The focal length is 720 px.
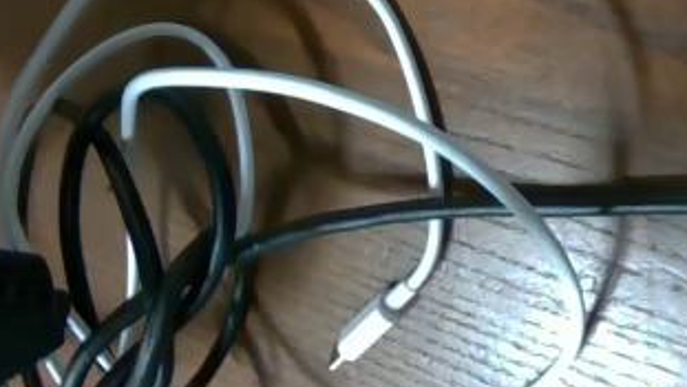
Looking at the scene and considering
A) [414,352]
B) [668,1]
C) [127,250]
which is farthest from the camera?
[127,250]

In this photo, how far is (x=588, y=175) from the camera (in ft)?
0.43

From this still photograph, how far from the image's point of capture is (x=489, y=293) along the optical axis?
149 mm

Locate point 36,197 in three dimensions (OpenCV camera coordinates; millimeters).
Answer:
(-92, 2, 237)

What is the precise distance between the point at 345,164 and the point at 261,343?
0.06 metres

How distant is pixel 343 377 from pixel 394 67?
0.255ft

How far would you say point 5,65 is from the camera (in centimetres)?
23.1

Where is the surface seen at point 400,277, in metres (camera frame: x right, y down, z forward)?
(0.013, 0.019, 0.161)

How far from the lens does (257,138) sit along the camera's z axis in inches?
7.00

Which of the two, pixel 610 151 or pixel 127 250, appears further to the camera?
pixel 127 250

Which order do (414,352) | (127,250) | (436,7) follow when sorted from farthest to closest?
1. (127,250)
2. (414,352)
3. (436,7)

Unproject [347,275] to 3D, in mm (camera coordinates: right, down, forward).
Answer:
(2, 19, 171)

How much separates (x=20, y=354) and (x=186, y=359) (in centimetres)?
5.9

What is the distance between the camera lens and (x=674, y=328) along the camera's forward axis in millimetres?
125

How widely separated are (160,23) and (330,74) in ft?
0.17

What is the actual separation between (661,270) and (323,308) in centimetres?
8.3

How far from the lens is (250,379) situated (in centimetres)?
20.0

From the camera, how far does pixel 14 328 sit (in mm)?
158

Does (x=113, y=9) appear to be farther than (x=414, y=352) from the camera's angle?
Yes

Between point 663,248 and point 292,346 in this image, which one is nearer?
point 663,248

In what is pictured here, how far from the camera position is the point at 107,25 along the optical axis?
0.20 m

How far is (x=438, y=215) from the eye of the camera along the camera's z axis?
0.15m

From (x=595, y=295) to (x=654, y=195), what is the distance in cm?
2.3
